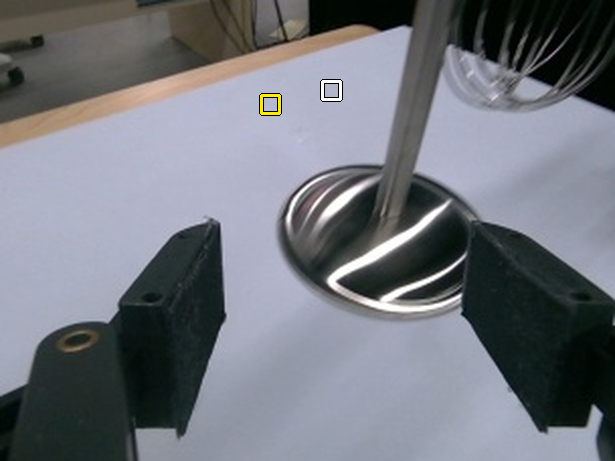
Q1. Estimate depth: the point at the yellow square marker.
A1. 430 millimetres

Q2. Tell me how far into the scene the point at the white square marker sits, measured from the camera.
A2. 456 millimetres

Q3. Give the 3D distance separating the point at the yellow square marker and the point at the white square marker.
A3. 70 millimetres

